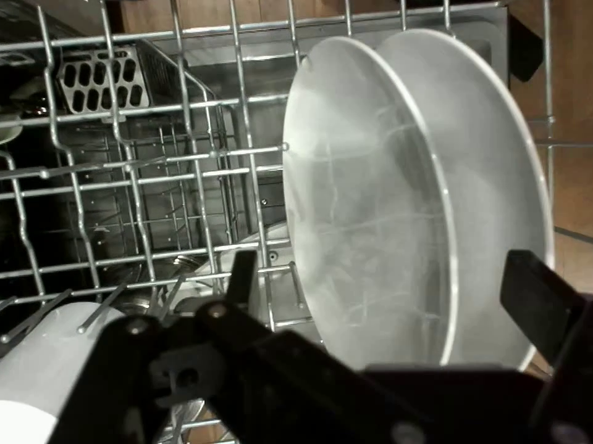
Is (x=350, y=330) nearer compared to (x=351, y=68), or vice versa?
(x=351, y=68)

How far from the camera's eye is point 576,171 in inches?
38.24

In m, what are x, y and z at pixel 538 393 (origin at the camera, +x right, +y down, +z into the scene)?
(0.046, 0.033, 0.087)

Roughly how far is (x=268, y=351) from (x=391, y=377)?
2.6 centimetres

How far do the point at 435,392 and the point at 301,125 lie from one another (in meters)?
0.23

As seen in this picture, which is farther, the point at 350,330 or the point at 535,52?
the point at 535,52

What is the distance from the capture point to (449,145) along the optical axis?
0.21 m

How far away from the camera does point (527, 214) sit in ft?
0.57

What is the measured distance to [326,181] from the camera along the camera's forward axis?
29.6 cm

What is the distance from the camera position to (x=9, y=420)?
0.710ft

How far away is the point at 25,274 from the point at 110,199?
388 millimetres

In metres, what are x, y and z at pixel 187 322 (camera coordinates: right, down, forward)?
(-0.028, 0.026, 0.118)

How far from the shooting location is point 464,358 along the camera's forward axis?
220mm

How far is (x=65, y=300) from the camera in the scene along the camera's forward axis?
0.37m

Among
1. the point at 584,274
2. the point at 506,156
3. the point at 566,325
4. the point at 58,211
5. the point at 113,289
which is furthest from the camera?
the point at 584,274

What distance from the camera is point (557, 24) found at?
92.8 cm

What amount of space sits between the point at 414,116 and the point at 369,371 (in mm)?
105

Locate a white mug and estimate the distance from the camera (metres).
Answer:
[37,363], 0.243 metres

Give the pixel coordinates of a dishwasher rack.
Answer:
[212, 153]
